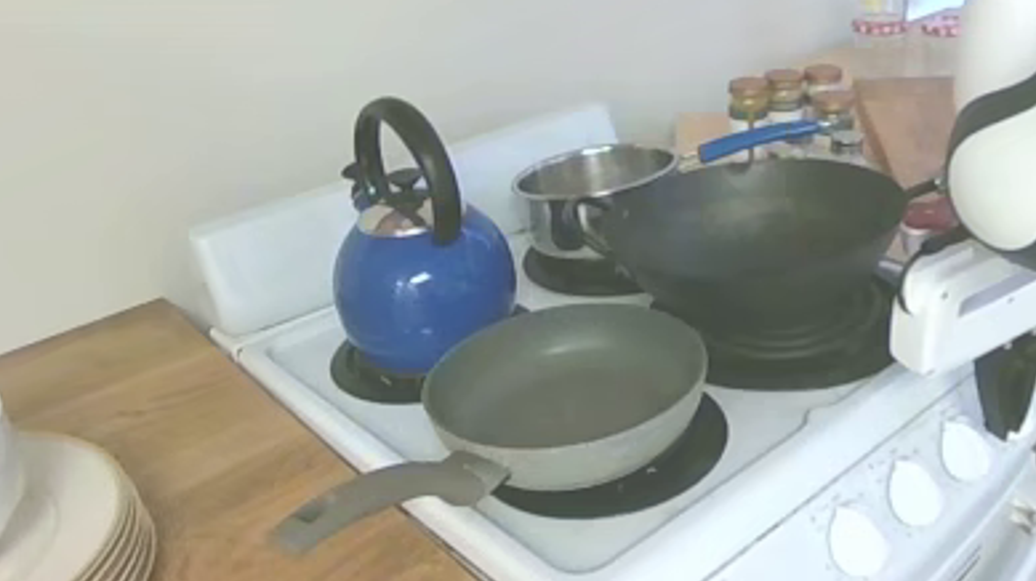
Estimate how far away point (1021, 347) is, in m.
0.735
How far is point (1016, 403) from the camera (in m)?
0.755
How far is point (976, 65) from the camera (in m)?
0.634
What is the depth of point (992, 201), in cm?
53.5
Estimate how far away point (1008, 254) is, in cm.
54.8
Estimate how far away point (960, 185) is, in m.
0.553
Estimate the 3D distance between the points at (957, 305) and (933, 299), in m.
0.027
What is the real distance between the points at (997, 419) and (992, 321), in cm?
11.3
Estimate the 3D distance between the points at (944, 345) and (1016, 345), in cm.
8.4
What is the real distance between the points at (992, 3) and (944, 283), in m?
0.175
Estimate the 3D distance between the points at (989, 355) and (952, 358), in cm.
6.4
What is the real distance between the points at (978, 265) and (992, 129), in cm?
16.5
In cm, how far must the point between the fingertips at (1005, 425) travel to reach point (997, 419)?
1.4
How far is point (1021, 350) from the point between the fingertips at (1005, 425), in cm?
7.4
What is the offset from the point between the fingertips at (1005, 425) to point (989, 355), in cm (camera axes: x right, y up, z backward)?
-2.6, 5.8, 4.0
